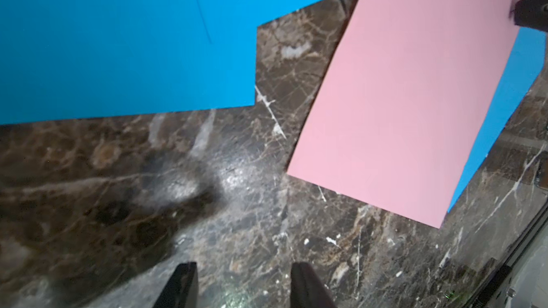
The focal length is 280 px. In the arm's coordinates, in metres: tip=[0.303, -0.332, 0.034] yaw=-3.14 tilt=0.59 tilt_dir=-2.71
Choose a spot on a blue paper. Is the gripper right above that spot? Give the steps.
Blue paper: at (26, 10)
Going straight down, the gripper lands at: (215, 239)
Offset right in the picture ≈ -0.050 m
Offset up in the picture ≈ 0.080 m
Picture right, in the arm's axes = (cos(yaw), sin(yaw)) = (cos(-3.14), sin(-3.14)) = (-1.000, -0.002)
Picture up, in the arm's axes = (-sin(yaw), cos(yaw)) = (0.002, -1.000)
Move = offset right * picture right + offset up * picture up = -0.050 * (-1.000, -0.002) + 0.080 * (0.002, -1.000) = (0.050, -0.080) m
Goal = tip + move = (0.303, -0.332) + (0.050, -0.080) = (0.353, -0.412) m
Distance to move = sqrt(0.050^2 + (-0.080)^2) = 0.094 m
Lined up (within 0.02 m)? 0.094 >= 0.02, so no
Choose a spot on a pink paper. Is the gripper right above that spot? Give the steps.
Pink paper: at (401, 104)
Going straight down, the gripper lands at: (215, 239)
Offset right in the picture ≈ 0.119 m
Offset up in the picture ≈ 0.042 m
Picture right, in the arm's axes = (cos(yaw), sin(yaw)) = (cos(-3.14), sin(-3.14)) = (-1.000, -0.002)
Picture up, in the arm's axes = (-sin(yaw), cos(yaw)) = (0.002, -1.000)
Move = offset right * picture right + offset up * picture up = 0.119 * (-1.000, -0.002) + 0.042 * (0.002, -1.000) = (-0.119, -0.042) m
Goal = tip + move = (0.303, -0.332) + (-0.119, -0.042) = (0.184, -0.374) m
Distance to move = sqrt((-0.119)^2 + (-0.042)^2) = 0.126 m
Lined up (within 0.02 m)? 0.126 >= 0.02, so no
